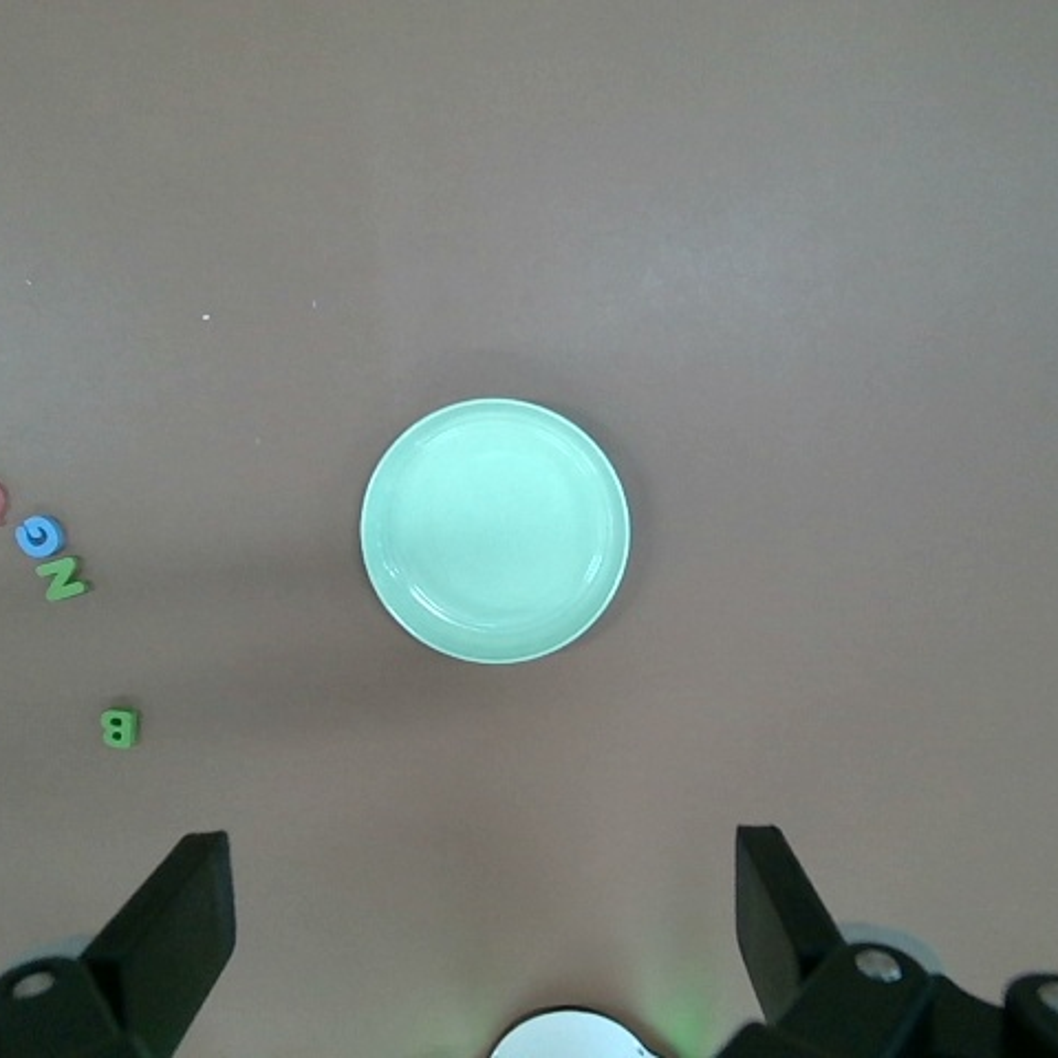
Could a parallel gripper set to 0.3 metres close around the green plate at 494,532? (yes/no)
Answer:
Yes
how far away is the green plate at 494,532 from the camera in this shot
No need to be exact.
Answer:
The camera is 0.65 metres from the green plate at 494,532.
